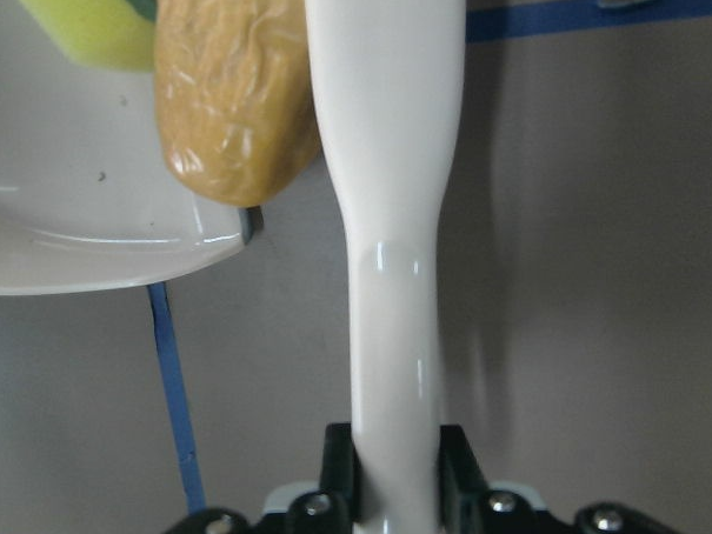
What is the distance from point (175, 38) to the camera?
15.8 centimetres

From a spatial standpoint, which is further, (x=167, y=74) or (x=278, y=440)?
(x=278, y=440)

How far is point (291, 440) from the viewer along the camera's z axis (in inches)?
9.51

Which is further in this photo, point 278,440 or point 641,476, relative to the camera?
point 278,440

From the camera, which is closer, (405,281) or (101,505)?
(405,281)

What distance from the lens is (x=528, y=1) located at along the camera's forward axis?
17.0 cm

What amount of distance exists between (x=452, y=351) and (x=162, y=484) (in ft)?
0.520

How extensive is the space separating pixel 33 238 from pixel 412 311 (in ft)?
0.579

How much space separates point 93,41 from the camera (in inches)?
7.69

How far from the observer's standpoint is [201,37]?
156mm

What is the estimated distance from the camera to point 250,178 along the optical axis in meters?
0.166

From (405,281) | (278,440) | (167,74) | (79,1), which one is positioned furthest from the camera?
(278,440)

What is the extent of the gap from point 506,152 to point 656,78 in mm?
50

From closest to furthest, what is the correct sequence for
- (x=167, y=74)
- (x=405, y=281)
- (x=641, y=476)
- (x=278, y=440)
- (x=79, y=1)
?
(x=405, y=281), (x=167, y=74), (x=79, y=1), (x=641, y=476), (x=278, y=440)

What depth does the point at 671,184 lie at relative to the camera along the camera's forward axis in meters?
0.178

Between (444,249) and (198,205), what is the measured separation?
0.318 feet

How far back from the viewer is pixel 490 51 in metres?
0.178

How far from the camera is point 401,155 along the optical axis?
0.456 ft

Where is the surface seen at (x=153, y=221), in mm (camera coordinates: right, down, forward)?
(-81, -18, 219)

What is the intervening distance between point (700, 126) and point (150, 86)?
7.52 inches

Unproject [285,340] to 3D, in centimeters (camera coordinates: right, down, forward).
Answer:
(-2.9, 3.1, 22.8)

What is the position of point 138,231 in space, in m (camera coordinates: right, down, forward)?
(-0.089, -0.015, 0.222)

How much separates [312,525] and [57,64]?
196 mm
